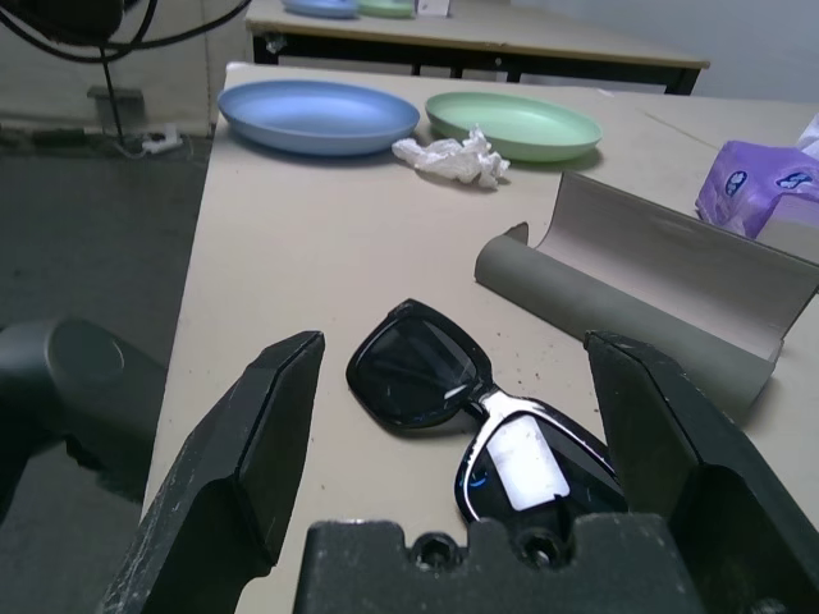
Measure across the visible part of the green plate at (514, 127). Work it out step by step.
Actual span ≈ 17.8 cm
Endpoints: (428, 115), (599, 140)
Apparent span = √((599 - 428)² + (140 - 115)²) = 173 px
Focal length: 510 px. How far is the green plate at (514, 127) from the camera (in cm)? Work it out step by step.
Depth = focal length · actual span / apparent span = 510 · 17.8 / 173 = 52.5 cm
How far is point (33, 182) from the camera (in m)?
1.872
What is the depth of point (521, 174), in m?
0.458
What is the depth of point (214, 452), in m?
0.079
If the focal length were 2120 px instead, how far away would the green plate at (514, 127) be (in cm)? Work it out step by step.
Depth = focal length · actual span / apparent span = 2120 · 17.8 / 173 = 218.1 cm
